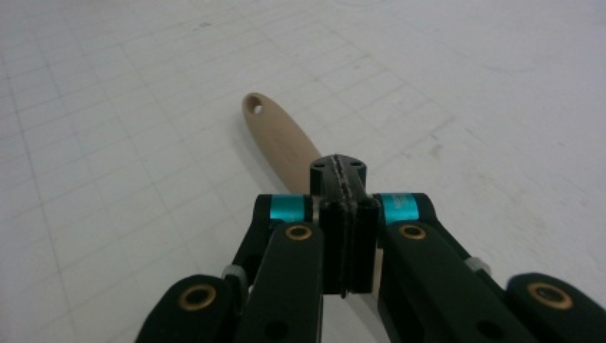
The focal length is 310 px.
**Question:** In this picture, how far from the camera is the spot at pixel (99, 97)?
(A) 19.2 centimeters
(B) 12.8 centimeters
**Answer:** (A)

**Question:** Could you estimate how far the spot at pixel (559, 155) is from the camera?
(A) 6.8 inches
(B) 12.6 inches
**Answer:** (A)

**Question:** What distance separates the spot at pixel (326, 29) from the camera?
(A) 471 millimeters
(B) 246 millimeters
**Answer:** (B)

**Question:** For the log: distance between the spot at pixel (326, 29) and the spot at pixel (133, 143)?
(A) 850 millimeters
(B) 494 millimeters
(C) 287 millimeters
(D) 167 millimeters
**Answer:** (D)

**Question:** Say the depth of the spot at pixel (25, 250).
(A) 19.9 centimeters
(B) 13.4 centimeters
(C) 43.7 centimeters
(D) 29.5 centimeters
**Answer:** (B)

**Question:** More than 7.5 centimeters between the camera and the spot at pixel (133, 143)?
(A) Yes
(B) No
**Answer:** (A)

